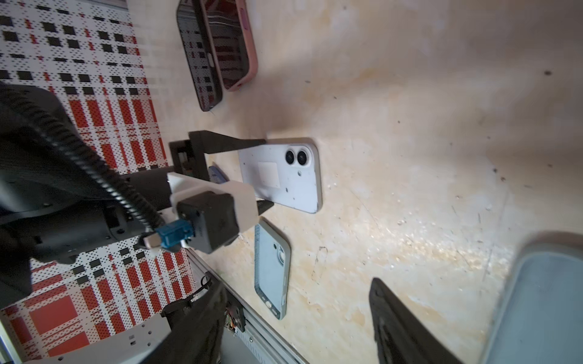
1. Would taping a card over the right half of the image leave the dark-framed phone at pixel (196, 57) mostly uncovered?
Yes.
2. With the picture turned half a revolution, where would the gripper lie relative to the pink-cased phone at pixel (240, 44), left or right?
Left.
